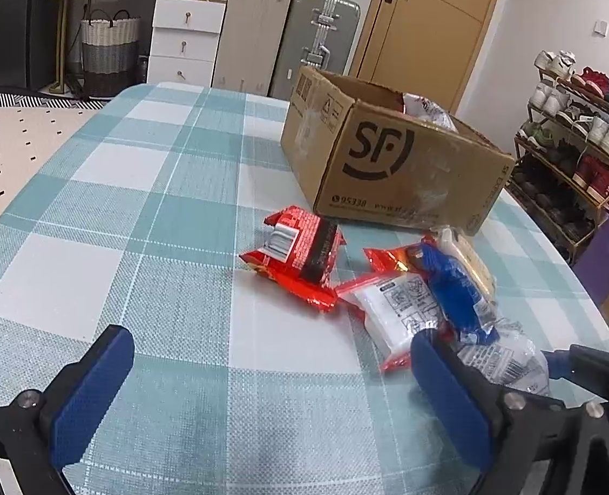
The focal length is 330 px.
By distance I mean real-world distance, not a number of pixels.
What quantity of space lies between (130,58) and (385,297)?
7.272 ft

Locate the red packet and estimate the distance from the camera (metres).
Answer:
(298,255), 0.247 metres

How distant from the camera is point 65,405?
0.057 meters

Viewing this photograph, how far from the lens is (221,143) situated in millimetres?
419

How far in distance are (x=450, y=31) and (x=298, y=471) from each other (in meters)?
3.110

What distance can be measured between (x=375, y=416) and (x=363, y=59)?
2.720 meters

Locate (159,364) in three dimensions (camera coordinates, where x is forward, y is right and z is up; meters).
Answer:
(0.181, -0.087, -0.073)

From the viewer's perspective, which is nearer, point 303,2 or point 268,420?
point 268,420

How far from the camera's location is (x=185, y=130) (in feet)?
1.380

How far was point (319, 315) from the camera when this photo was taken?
253 millimetres

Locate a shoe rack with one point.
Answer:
(579,131)

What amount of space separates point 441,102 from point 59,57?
10.181 ft

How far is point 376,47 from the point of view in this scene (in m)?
2.282

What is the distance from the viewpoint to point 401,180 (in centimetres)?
33.0

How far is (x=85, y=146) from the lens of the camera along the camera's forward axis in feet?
1.068

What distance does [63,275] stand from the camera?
0.198m

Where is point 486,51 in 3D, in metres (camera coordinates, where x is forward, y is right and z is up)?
(2.272, 1.689, 1.716)

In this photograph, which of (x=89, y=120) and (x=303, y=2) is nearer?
(x=89, y=120)

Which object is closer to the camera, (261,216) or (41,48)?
(261,216)
